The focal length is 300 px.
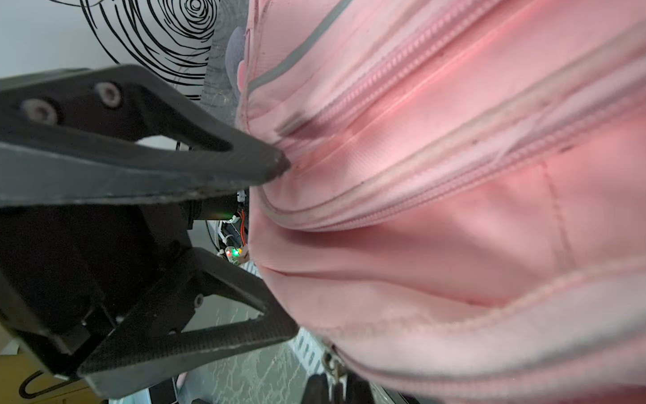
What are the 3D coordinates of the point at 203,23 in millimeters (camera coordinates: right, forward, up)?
(-232, 612, 327)

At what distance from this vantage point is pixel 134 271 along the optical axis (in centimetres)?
13.5

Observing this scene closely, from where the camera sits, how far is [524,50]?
0.177ft

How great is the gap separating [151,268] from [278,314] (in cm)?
7.1

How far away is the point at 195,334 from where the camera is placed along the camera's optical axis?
0.112m

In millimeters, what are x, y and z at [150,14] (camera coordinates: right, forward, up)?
(-306, 562, 311)

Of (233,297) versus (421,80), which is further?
(233,297)

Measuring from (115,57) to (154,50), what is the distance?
66 mm

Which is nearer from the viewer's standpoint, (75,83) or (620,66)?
(620,66)

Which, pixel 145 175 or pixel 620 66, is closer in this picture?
pixel 620 66

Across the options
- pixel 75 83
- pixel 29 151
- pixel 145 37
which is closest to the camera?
pixel 29 151

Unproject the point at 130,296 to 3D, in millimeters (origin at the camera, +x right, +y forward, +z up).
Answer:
(-84, 134, -39)

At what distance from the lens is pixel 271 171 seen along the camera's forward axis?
7.7 cm

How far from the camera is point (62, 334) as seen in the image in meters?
0.107

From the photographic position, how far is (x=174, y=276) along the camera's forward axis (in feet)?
0.466

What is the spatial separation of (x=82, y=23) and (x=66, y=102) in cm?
58.0

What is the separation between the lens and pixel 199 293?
14.7 cm

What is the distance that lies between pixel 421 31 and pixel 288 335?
9.5 cm

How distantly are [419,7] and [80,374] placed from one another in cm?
14.8

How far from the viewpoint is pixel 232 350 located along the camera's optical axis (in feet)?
0.351

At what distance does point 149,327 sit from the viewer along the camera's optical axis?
12.0 cm

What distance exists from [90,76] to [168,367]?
0.321 feet

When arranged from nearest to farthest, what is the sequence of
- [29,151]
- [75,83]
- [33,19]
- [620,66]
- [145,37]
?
[620,66] < [29,151] < [75,83] < [33,19] < [145,37]
